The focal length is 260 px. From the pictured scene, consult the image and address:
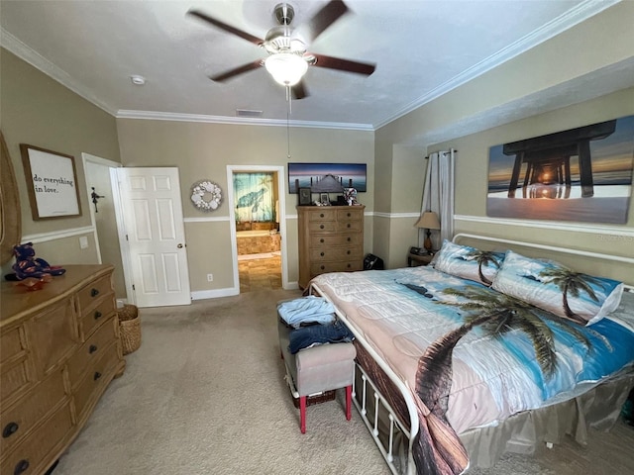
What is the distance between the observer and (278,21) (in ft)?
5.64

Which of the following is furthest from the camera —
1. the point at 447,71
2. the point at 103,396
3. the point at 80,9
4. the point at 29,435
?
the point at 447,71

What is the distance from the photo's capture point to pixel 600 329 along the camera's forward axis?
1677 mm

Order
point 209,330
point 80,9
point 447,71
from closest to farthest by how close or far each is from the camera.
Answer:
point 80,9 → point 447,71 → point 209,330

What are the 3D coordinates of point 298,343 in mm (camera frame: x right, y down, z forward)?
(-123, 714, 1712)

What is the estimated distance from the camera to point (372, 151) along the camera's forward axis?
4.61 metres

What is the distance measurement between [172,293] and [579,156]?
5.10m

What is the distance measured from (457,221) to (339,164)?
2077 mm

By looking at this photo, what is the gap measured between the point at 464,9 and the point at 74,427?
3749 millimetres

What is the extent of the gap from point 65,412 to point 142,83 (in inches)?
115

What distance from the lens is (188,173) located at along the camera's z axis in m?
3.89

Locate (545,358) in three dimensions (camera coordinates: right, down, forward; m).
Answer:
(1.28, 0.68, 1.43)

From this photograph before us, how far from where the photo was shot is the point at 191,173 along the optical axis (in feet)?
12.8

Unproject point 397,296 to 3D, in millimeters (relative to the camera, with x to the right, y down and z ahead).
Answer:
(695, 507, 2197)

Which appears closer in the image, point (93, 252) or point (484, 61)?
point (484, 61)

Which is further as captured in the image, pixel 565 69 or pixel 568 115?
pixel 568 115

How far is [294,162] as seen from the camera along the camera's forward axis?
4.29m

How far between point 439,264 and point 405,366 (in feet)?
6.28

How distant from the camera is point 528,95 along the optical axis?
2.09 metres

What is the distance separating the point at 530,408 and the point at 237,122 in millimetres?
4438

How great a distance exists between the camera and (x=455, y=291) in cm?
228

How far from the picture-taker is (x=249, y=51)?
2.19m

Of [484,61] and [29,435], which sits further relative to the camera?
[484,61]
